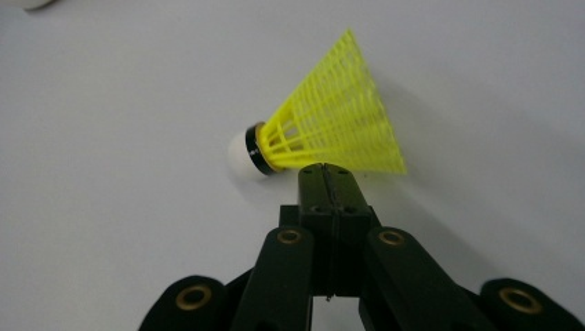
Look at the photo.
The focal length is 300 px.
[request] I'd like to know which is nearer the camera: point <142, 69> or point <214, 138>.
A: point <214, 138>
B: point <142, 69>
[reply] A
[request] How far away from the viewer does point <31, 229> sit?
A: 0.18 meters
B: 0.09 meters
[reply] A
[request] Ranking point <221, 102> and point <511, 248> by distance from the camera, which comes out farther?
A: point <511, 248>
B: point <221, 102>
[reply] B
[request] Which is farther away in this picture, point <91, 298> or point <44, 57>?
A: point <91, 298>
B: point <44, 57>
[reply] B
